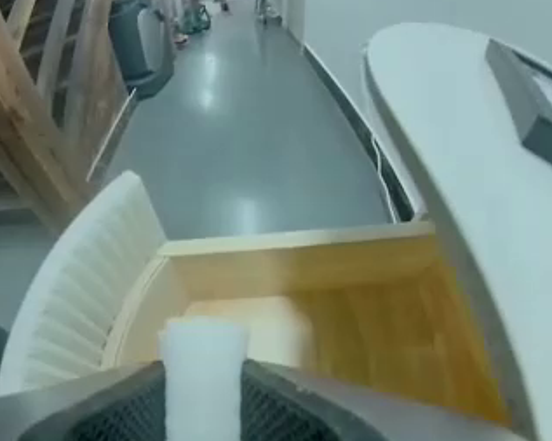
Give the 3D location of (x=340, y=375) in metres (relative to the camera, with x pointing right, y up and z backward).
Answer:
(0.069, -0.150, -0.241)

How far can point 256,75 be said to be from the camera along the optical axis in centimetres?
187.2

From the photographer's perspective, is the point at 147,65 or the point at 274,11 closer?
the point at 147,65

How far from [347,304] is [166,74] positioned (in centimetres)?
200.6

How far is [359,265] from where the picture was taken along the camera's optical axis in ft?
0.830

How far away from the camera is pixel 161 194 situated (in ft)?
3.503

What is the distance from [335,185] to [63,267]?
1141 millimetres

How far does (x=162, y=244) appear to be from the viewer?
0.661ft

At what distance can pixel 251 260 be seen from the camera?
0.219 m

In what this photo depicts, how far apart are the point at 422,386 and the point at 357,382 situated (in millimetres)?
71

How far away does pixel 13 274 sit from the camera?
25.19 inches

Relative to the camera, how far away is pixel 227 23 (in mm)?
2996

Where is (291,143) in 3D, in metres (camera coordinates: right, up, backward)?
(0.087, 0.389, -1.346)

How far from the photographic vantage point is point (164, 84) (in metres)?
1.708

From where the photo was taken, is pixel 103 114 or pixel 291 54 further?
pixel 291 54

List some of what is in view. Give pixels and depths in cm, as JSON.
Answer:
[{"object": "small white cylinder", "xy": [208, 386], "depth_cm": 8.8}, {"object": "open wooden drawer", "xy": [415, 333], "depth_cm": 27.0}]

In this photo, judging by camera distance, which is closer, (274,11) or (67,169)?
(67,169)

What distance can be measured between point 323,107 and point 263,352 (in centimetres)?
160.9
